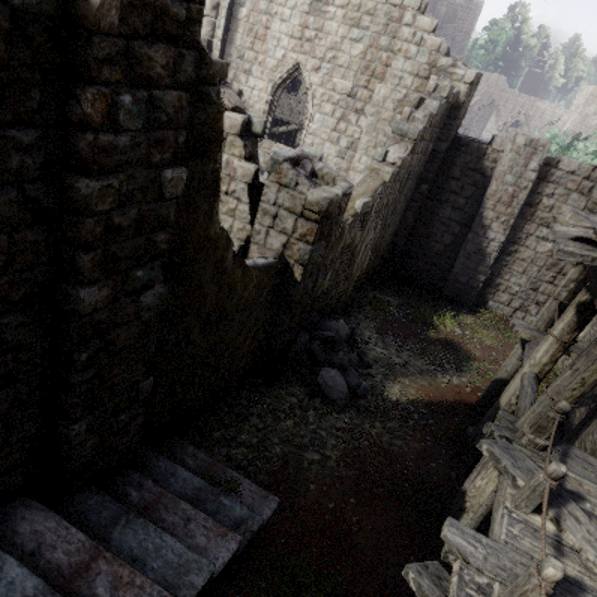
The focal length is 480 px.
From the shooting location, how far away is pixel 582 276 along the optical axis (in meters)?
10.4

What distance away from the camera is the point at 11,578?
439 centimetres

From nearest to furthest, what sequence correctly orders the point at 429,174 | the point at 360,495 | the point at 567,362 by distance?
the point at 360,495 → the point at 567,362 → the point at 429,174

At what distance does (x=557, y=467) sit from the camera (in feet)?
17.9

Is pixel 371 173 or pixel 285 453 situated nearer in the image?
pixel 285 453

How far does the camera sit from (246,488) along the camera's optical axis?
7808mm

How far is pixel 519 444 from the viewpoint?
6.99 metres

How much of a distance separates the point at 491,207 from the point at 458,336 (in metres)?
5.18

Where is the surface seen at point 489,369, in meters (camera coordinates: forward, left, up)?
(14.88, -5.85, -2.26)

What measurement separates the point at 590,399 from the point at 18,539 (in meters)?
12.6

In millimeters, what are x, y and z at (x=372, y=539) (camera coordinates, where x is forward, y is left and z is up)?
(7744, -1232, -4047)

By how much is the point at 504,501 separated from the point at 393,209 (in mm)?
12003

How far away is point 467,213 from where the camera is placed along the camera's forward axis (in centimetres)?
1893

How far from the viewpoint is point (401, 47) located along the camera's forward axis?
1724 cm

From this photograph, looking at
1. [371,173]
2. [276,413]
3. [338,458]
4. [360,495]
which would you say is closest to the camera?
[360,495]

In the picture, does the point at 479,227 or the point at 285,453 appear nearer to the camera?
the point at 285,453

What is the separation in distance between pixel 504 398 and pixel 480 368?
538cm

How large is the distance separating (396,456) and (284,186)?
19.5ft

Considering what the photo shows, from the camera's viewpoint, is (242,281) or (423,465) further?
(423,465)

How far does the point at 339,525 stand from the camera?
7.82 meters

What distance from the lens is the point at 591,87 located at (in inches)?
2312

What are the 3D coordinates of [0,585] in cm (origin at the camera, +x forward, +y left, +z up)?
(431, 290, -280)

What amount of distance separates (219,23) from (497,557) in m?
20.3
